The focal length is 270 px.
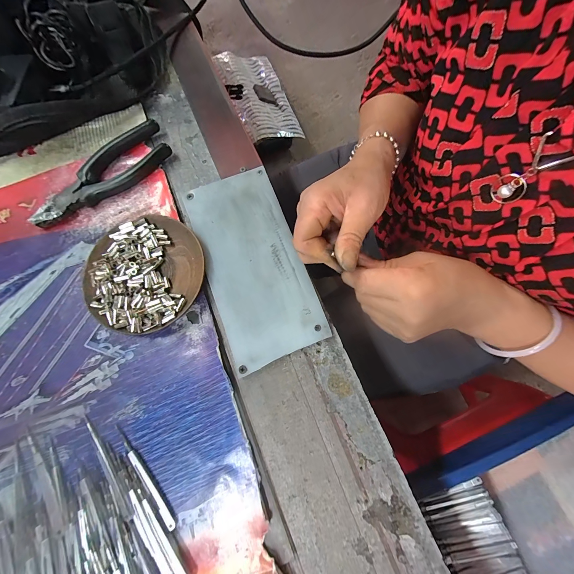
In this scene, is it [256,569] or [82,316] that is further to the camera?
[82,316]

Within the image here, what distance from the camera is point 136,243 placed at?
0.873 ft

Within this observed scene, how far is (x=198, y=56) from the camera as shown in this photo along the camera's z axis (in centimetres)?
35.3

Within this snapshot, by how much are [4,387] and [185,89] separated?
0.37m

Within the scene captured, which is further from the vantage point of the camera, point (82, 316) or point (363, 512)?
point (82, 316)

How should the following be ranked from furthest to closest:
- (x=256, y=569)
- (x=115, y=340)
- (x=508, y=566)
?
(x=508, y=566) → (x=115, y=340) → (x=256, y=569)

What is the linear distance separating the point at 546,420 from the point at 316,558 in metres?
0.33

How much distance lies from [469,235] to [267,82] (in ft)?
3.81

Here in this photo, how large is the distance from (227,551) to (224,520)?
2.1cm

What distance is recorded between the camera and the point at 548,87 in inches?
6.54

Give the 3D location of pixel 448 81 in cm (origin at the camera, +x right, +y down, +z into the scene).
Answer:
(13.1, -16.7, 21.5)

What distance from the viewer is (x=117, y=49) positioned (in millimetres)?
325

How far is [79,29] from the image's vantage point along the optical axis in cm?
29.3

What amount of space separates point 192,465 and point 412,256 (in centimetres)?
26.2

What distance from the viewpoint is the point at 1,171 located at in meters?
0.31

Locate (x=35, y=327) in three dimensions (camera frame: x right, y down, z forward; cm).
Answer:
(-24.6, 3.9, 26.3)

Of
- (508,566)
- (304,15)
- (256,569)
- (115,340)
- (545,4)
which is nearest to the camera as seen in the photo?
(545,4)

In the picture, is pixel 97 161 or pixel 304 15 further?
pixel 304 15

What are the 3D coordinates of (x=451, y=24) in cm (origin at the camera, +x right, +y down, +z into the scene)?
(12.8, -20.5, 20.6)

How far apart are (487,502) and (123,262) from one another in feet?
1.51

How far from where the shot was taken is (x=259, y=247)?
270 mm

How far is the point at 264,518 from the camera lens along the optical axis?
0.21 metres

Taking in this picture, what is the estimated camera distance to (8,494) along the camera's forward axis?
224 millimetres
